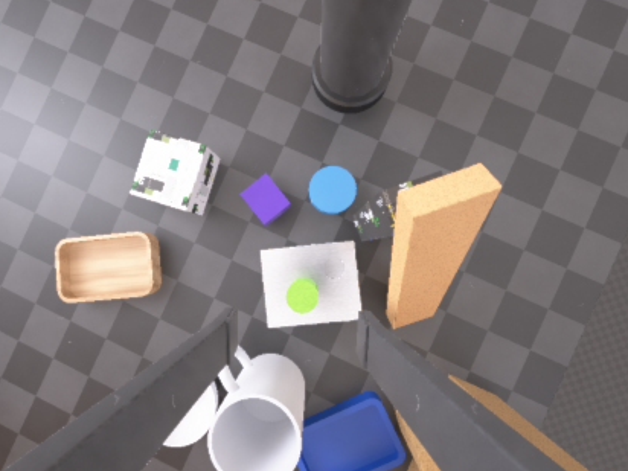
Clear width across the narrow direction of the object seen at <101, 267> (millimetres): 65 millimeters
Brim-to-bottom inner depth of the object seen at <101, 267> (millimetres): 14 millimeters
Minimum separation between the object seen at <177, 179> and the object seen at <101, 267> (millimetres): 39 millimeters
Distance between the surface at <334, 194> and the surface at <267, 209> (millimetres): 76 millimeters
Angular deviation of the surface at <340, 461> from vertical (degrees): 90 degrees
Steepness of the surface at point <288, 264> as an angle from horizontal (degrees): 0 degrees
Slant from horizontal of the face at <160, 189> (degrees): 0 degrees
